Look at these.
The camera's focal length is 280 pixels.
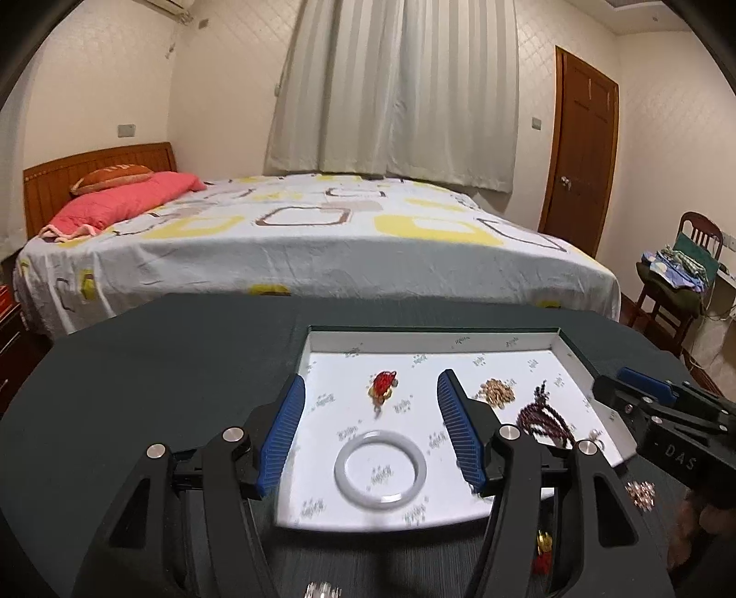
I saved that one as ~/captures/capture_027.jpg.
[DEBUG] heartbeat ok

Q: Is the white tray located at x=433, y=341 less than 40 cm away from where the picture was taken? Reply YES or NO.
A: YES
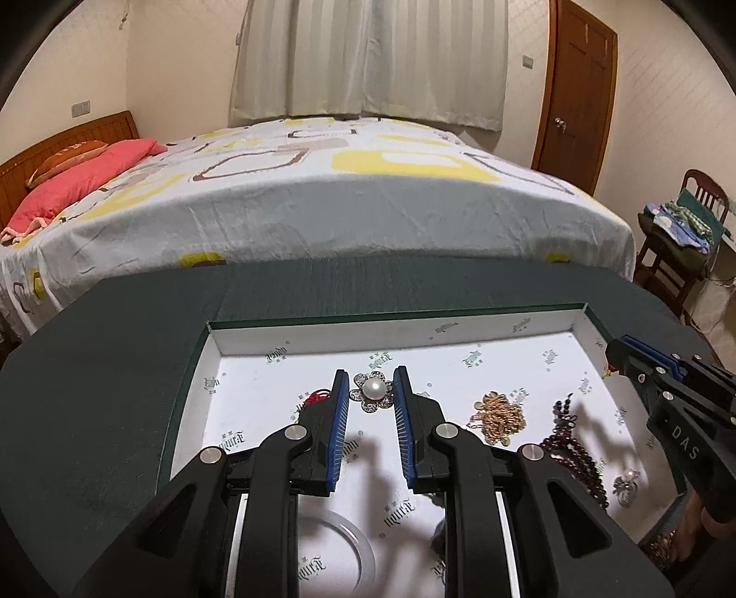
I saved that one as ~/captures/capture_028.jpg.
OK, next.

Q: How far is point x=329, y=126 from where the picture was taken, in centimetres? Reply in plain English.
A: About 101.8 cm.
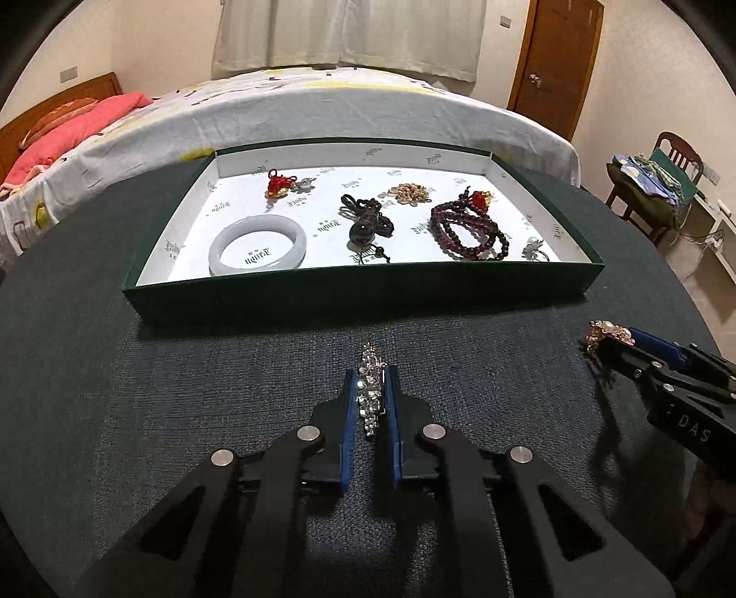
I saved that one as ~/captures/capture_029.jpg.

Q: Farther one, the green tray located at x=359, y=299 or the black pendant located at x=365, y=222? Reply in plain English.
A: The black pendant, I'd say.
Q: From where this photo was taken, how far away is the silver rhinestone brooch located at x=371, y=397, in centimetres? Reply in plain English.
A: About 12.0 cm.
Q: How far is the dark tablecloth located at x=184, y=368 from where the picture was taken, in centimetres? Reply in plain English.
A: I'd say 12.2 cm.
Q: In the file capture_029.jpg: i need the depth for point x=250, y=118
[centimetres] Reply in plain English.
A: It's about 36.8 cm away.
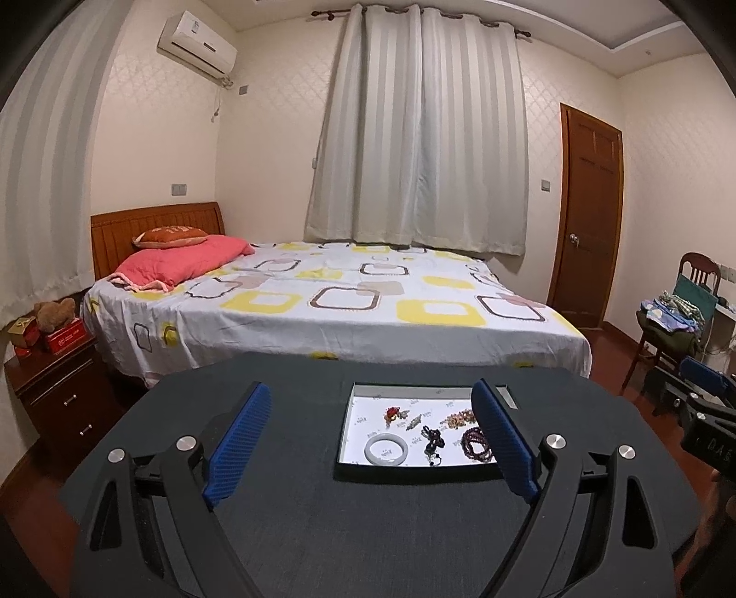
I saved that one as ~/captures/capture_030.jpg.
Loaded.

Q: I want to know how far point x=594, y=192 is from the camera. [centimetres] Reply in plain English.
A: Maybe 173.9 cm.
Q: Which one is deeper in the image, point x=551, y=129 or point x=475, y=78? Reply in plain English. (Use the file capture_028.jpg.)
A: Looks like point x=551, y=129.
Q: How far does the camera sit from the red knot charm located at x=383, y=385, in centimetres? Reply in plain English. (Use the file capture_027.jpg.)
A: 25.4 cm or so.
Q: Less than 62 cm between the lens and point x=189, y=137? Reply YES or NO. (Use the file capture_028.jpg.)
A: NO
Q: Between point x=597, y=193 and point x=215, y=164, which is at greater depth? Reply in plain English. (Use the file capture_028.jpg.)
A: Point x=597, y=193 is further.
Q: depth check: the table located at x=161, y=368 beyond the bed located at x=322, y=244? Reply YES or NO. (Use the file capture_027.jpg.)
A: NO
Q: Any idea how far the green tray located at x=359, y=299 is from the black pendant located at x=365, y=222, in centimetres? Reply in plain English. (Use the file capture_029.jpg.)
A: Approximately 6.8 cm.
